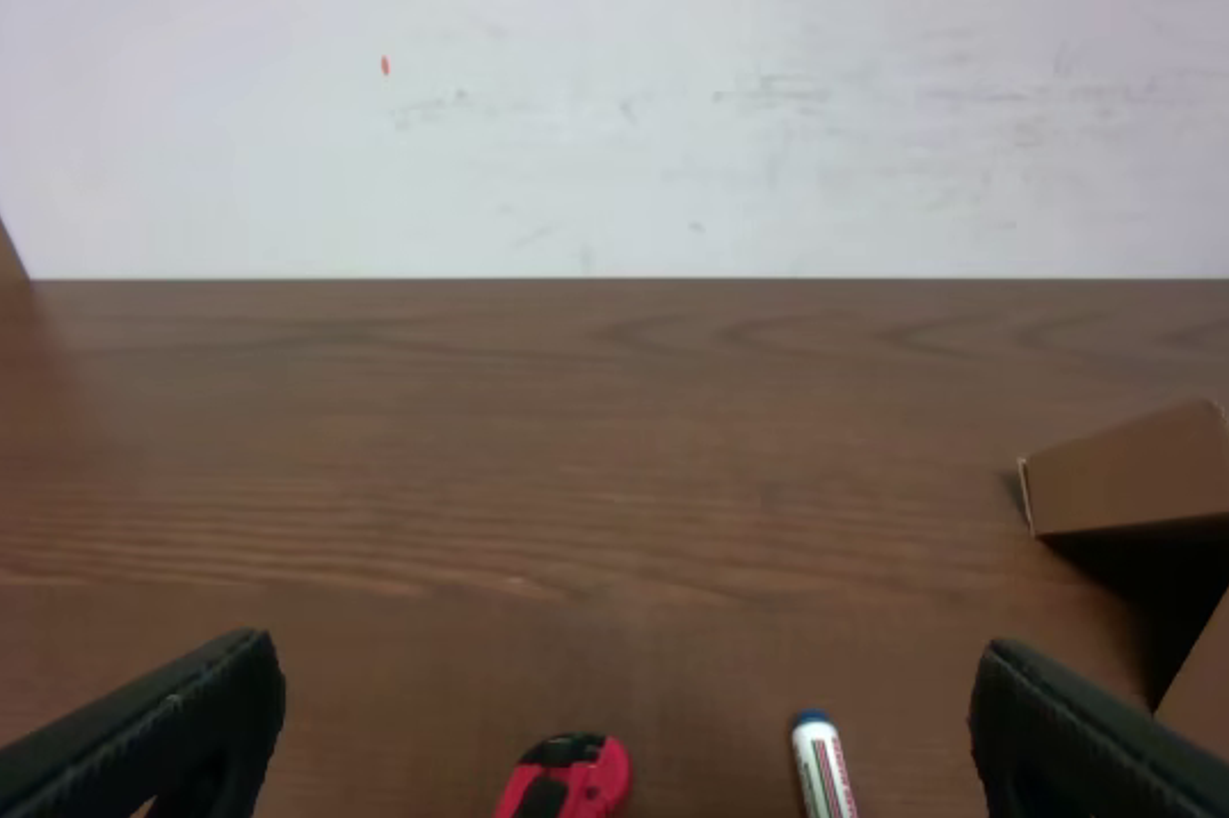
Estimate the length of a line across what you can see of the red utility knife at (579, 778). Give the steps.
Physical size ≈ 3.9 cm
Endpoints: (512, 778), (631, 778)
Apparent size = 631 − 512 = 119 px
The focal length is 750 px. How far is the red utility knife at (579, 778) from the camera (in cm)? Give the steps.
Distance = focal length × physical size ÷ apparent size = 750 × 3.9 ÷ 119 = 24.6 cm
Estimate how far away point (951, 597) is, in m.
0.32
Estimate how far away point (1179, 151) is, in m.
0.52
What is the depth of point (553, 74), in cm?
51.8
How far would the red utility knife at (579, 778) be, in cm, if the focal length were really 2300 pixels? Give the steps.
Distance = focal length × physical size ÷ apparent size = 2300 × 3.9 ÷ 119 = 75.4 cm
